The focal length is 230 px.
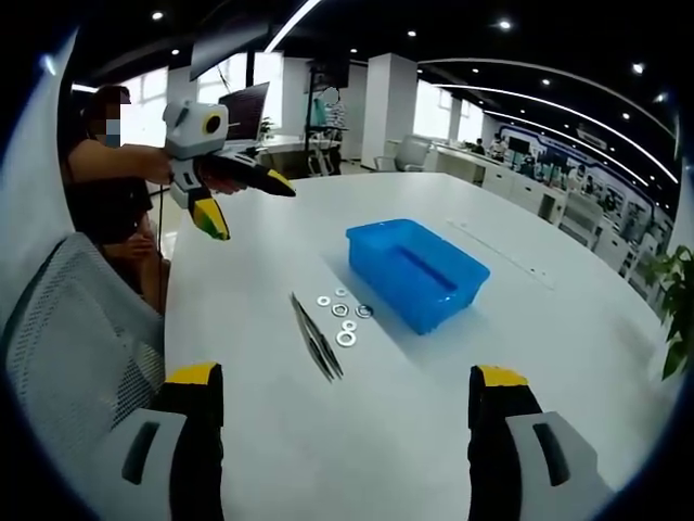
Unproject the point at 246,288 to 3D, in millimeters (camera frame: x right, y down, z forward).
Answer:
(-131, 30, 275)

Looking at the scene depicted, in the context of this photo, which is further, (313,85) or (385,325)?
(313,85)

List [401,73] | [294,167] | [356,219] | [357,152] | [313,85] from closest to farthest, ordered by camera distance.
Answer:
[356,219], [313,85], [294,167], [401,73], [357,152]

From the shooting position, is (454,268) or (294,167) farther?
(294,167)

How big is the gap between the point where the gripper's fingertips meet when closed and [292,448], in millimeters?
90

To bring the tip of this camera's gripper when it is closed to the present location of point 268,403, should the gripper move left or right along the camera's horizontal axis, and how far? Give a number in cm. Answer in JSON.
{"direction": "left", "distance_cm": 7.1}

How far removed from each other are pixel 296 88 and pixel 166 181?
4.579 meters

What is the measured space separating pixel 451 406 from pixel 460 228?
1.369 ft

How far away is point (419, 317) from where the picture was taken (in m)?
0.224

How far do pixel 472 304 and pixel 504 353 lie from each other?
86 millimetres

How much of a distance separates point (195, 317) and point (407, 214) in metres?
0.467

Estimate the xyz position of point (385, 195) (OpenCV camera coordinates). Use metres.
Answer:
(0.105, -0.194, 0.619)

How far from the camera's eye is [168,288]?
25.4 cm

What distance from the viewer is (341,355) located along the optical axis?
20.7cm

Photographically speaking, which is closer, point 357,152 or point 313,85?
point 313,85

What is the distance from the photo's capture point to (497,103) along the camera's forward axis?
4002 millimetres

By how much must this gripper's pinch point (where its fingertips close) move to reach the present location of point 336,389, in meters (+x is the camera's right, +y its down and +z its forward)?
(-0.014, 0.046, 0.052)

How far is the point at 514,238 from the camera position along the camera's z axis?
1.567ft

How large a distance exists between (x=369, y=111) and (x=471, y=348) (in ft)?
15.564

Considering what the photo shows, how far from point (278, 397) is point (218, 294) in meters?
0.161

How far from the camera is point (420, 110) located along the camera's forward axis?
4198 millimetres

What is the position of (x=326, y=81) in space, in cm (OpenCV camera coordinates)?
(-17.7, -151.6, 144.6)

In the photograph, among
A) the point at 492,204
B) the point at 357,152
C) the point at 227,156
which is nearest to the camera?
the point at 227,156

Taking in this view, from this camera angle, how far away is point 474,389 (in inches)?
3.32

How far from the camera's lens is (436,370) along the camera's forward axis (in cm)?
19.4

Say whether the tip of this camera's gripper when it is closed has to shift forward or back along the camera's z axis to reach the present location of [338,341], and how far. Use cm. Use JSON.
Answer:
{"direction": "forward", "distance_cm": 9.6}

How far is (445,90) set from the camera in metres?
4.195
